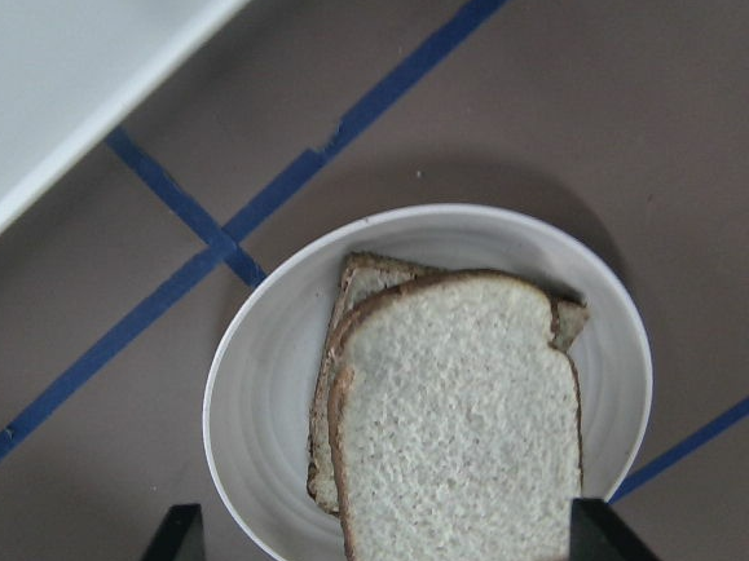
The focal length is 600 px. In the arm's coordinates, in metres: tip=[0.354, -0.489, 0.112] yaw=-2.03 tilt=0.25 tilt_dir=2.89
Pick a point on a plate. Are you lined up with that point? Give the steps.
Plate: pixel (264, 367)
Where the gripper would land: (356, 371)
Offset right in the image ≈ -0.039 m
Offset up in the image ≈ -0.010 m
Image right, in the arm's axes = (cos(yaw), sin(yaw)) = (cos(-2.03), sin(-2.03)) = (-0.443, -0.896)
Image up, in the arm's axes = (-sin(yaw), cos(yaw)) = (0.896, -0.443)
Move = offset right × image right + offset up × image up = -0.039 × (-0.443, -0.896) + (-0.010) × (0.896, -0.443) = (0.008, 0.039) m
New position = tip + move = (0.354, -0.489) + (0.008, 0.039) = (0.362, -0.450) m
Distance to move = √(0.008² + 0.039²) = 0.040 m
Lined up (within 0.02 m)? 0.040 ≥ 0.02, so no
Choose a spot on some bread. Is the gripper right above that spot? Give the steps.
Bread: pixel (454, 397)
Where the gripper would land: (356, 371)
Offset right in the image ≈ 0.039 m
Offset up in the image ≈ -0.013 m
Image right, in the arm's axes = (cos(yaw), sin(yaw)) = (cos(-2.03), sin(-2.03)) = (-0.443, -0.896)
Image up, in the arm's axes = (-sin(yaw), cos(yaw)) = (0.896, -0.443)
Move = offset right × image right + offset up × image up = 0.039 × (-0.443, -0.896) + (-0.013) × (0.896, -0.443) = (-0.029, -0.029) m
New position = tip + move = (0.354, -0.489) + (-0.029, -0.029) = (0.325, -0.518) m
Distance to move = √((-0.029)² + (-0.029)²) = 0.041 m
Lined up (within 0.02 m)? 0.041 ≥ 0.02, so no
